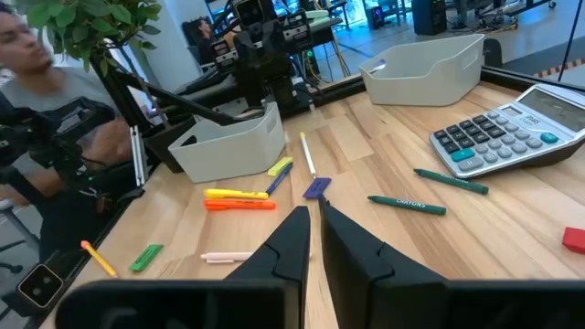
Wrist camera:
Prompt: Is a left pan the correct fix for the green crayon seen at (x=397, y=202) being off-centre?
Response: No

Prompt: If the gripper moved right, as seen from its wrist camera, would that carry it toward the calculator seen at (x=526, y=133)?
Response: Yes

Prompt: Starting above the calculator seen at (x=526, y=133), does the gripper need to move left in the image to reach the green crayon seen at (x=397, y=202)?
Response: Yes

